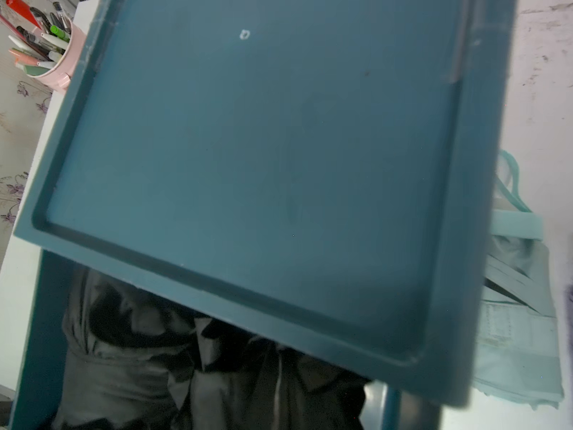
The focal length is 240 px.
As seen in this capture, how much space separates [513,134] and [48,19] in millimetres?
580

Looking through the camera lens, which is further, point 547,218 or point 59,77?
point 59,77

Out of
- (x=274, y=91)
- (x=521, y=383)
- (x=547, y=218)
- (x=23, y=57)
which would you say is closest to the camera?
(x=274, y=91)

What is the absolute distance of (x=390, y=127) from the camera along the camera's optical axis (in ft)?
0.240

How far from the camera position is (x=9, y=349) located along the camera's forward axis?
381 millimetres

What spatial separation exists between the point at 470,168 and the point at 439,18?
4.7cm

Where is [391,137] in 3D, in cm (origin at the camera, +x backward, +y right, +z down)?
(-7.2, 3.1, -2.2)

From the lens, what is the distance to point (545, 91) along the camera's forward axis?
27.0 centimetres

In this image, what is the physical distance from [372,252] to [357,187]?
18 millimetres

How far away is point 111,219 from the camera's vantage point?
0.314ft

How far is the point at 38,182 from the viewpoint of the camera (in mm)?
105

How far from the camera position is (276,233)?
3.02 inches

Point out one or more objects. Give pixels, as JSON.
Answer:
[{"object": "umbrellas", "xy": [196, 372]}]

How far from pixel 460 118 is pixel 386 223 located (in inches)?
1.30

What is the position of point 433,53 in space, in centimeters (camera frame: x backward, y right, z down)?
(-7.4, 4.4, -4.6)

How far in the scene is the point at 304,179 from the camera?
0.255 feet

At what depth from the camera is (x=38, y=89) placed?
1.638 feet

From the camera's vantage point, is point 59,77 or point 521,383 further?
point 59,77
